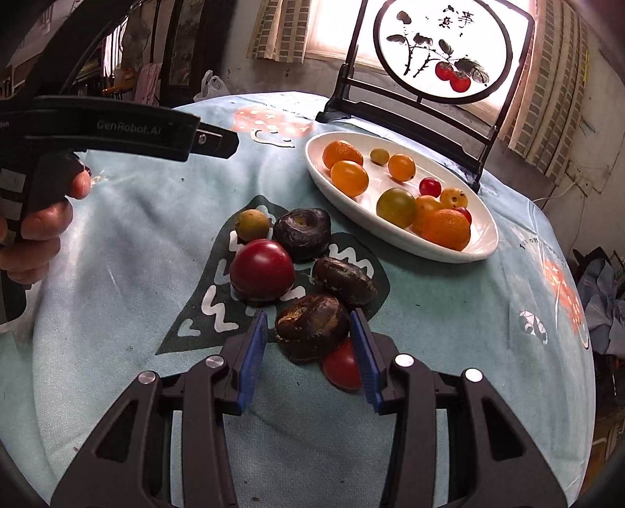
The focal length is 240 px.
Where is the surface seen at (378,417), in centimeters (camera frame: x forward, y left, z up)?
(10.8, -3.9, -9.2)

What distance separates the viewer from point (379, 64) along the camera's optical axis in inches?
32.91

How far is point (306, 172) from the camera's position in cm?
26.9

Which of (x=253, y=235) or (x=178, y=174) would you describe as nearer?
(x=253, y=235)

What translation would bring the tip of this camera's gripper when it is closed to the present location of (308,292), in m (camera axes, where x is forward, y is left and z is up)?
(0.035, 0.002, 0.011)

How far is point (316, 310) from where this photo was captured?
118 mm

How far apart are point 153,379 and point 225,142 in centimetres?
13.1

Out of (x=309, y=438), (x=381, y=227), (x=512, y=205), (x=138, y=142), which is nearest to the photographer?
(x=138, y=142)

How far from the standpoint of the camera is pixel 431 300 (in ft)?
0.571

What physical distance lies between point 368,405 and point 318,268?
87 mm

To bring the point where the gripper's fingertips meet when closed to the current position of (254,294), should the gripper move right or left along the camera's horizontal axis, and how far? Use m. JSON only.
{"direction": "left", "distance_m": 0.033}

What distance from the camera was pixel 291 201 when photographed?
22.5 centimetres

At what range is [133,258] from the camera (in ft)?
0.491

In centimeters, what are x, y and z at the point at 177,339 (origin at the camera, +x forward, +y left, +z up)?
(12.0, 7.7, -5.0)

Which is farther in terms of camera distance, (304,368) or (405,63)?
(405,63)

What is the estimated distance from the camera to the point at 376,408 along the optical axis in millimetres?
65

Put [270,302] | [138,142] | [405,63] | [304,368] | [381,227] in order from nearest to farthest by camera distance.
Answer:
[138,142], [304,368], [270,302], [381,227], [405,63]

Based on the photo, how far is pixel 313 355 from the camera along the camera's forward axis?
11.5 centimetres

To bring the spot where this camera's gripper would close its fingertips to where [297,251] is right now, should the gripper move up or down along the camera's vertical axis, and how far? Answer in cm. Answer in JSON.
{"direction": "up", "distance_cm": 3.9}

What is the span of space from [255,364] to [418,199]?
0.206m

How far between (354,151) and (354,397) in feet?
0.764

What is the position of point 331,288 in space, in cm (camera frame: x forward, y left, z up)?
(13.8, -1.2, -1.9)

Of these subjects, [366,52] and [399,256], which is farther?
[366,52]

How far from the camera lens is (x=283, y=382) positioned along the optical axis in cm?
11.8

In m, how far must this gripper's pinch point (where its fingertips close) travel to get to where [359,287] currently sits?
0.033

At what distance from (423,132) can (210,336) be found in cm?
51.3

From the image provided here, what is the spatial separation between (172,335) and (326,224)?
0.438 feet
